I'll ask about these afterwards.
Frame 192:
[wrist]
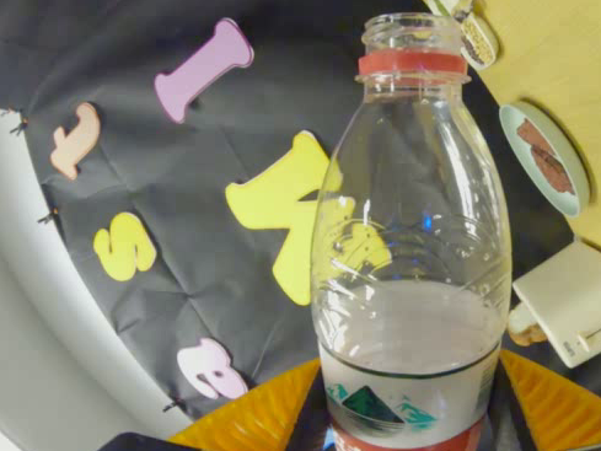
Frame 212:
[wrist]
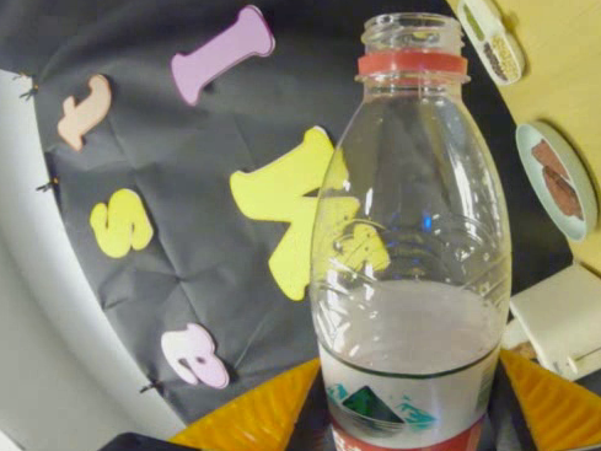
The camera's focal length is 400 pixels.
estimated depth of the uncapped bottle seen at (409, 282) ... 0.098m
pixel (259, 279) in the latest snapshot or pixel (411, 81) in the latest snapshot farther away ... Pixel (259, 279) in the latest snapshot
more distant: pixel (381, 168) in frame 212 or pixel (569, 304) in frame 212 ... Pixel (569, 304) in frame 212
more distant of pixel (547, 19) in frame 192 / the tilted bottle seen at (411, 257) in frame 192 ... Pixel (547, 19) in frame 192
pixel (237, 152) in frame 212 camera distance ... 0.950m
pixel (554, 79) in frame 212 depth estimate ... 0.389m
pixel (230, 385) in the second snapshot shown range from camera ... 1.149m
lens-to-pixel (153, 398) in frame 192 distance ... 1.460m
